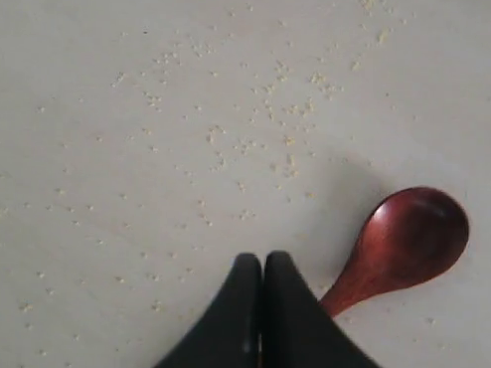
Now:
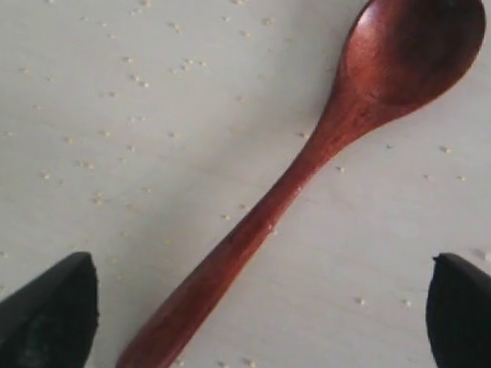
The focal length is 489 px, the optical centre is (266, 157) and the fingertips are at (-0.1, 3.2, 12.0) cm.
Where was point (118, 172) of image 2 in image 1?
[176, 287]
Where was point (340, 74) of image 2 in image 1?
[358, 246]
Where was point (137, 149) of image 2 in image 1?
[194, 272]
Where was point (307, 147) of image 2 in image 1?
[326, 297]
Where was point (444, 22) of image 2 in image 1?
[438, 225]
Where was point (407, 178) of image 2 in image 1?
[399, 338]
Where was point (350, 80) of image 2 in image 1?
[364, 252]
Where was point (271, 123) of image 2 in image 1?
[300, 274]
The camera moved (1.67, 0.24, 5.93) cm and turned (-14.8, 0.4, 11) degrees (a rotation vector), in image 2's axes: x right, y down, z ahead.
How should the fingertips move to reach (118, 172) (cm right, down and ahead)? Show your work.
Match in image 1: (176, 287)
Lens distortion: small
Corrected for the turn = (176, 287) rotated by (14.8, -0.4, -11) degrees = (190, 173)
Shift in x = 190 - 118 = 72 px
Pixels from centre = 190 - 266 = -76 px
Depth = (focal length * move right - pixels from centre * move ahead) / shift = (489 * 1.67 - (-76) * 5.93) / 72 = (816.63 - (-450.68)) / 72 = 1267.31 / 72 = 17.6 cm
Right of the camera = (x - centre x) * depth / focal length = (118 - 266) * 17.6 / 489 = -5.3 cm
Down from the camera = (y - centre y) * depth / focal length = (172 - 157) * 17.6 / 489 = 0.5 cm
Offset = (right, down, depth) - fingertips = (-5.3, 0.5, 17.6) - (-0.1, 3.2, 12.0) = (-5.2, -2.7, 5.6) cm
Between the fingers? no
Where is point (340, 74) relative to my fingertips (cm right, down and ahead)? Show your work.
Match in image 1: (358, 246)
Lens distortion: small
Corrected for the turn = (358, 246) rotated by (14.8, -0.4, -11) degrees = (357, 101)
Shift in y = 101 - 74 = 27 px
Pixels from centre = 101 - 157 = -56 px
Depth = (focal length * move down - pixels from centre * move ahead) / shift = (489 * 0.24 - (-56) * 5.93) / 27 = (117.36 - (-332.08)) / 27 = 449.44 / 27 = 16.6 cm
Right of the camera = (x - centre x) * depth / focal length = (340 - 266) * 16.6 / 489 = 2.5 cm
Down from the camera = (y - centre y) * depth / focal length = (74 - 157) * 16.6 / 489 = -2.8 cm
Offset = (right, down, depth) - fingertips = (2.5, -2.8, 16.6) - (-0.1, 3.2, 12.0) = (2.6, -6.0, 4.6) cm
Between the fingers? no
